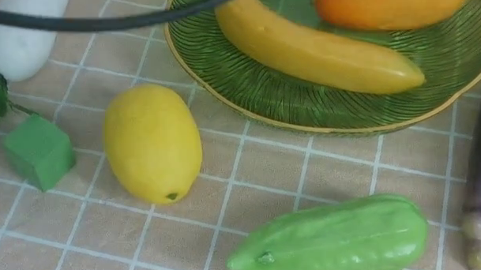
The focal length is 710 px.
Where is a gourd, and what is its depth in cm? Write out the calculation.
Position in the image: (340, 244)
Edge pixels: (228, 267), (428, 224)
Span in the image = √((428 - 228)² + (267 - 224)²) = 205 px
Real span ≈ 12.6 cm
Depth = focal length × real span / span in the image = 710 × 12.6 / 205 = 43.6 cm
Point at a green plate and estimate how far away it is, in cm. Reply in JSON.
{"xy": [452, 48], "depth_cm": 54.6}
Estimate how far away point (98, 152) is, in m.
0.536
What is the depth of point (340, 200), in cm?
50.0
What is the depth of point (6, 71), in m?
0.554
